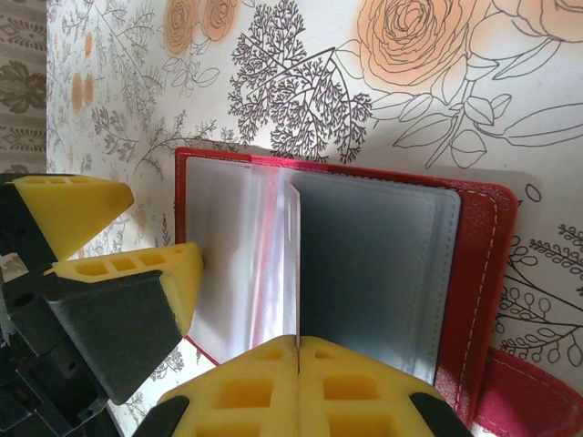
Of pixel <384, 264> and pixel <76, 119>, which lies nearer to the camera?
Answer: pixel <384, 264>
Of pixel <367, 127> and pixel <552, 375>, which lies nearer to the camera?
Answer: pixel <552, 375>
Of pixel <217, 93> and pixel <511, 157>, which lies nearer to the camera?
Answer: pixel <511, 157>
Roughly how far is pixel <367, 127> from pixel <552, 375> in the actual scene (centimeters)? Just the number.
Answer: 8.1
